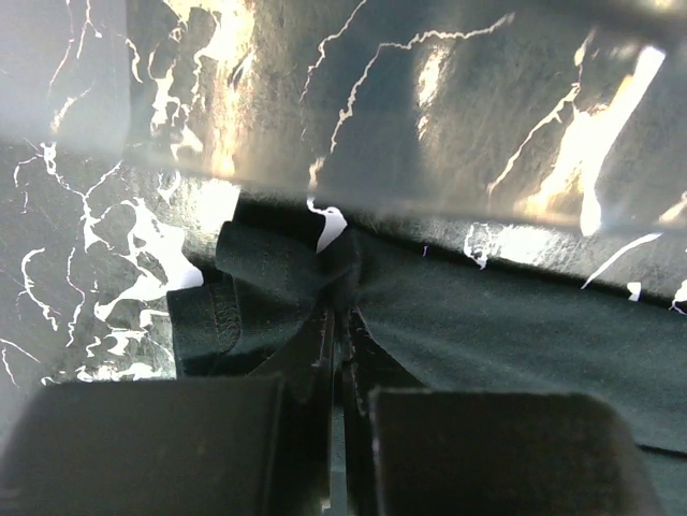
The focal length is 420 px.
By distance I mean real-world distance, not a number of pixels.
The distance of pixel (582, 106) from pixel (232, 132) is about 9.5 centimetres.
Seen from the camera, pixel (488, 370) lies at a depth of 15.6 centimetres.
The real-world distance between pixel (39, 156) and pixel (585, 194) is approximately 16.2 centimetres.
